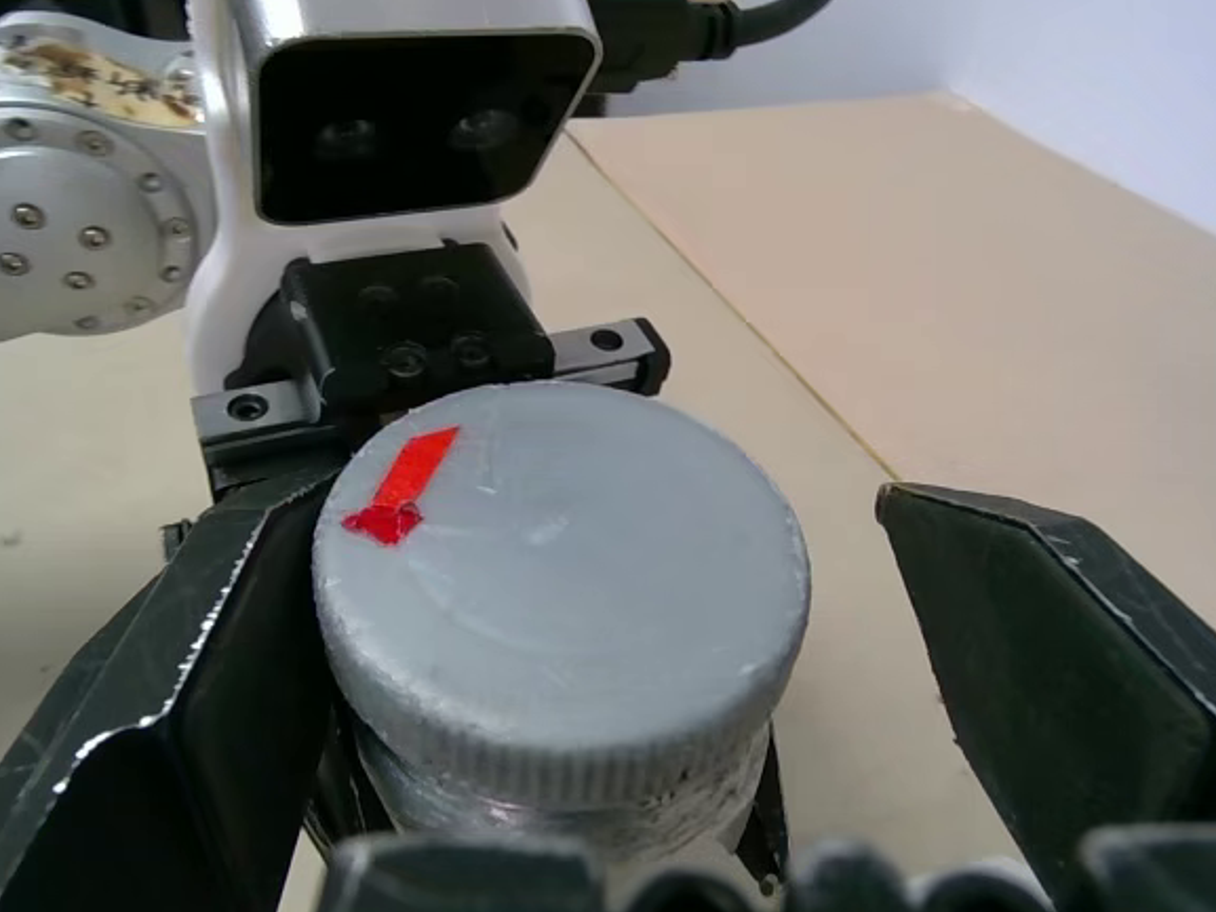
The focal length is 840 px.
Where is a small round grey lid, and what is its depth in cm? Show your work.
Pixel: (580, 635)
Endpoints: (317, 593), (808, 593)
Apparent size = 808 − 317 = 491 px
Actual size ≈ 4.5 cm
Depth = focal length × actual size / apparent size = 840 × 4.5 / 491 = 7.7 cm
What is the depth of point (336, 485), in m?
0.08
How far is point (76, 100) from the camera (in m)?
0.16
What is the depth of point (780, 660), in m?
0.07
